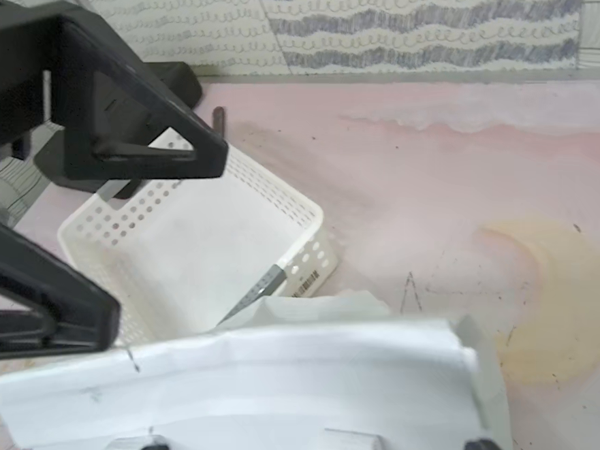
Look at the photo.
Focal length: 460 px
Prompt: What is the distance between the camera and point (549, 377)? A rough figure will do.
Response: about 36 centimetres

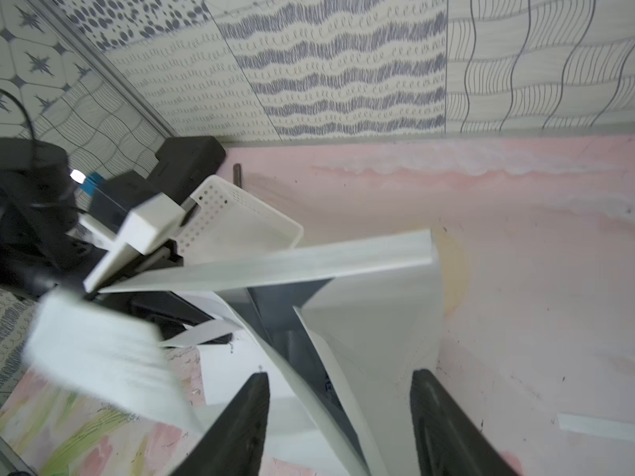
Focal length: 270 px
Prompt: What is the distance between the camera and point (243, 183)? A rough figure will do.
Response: about 67 centimetres

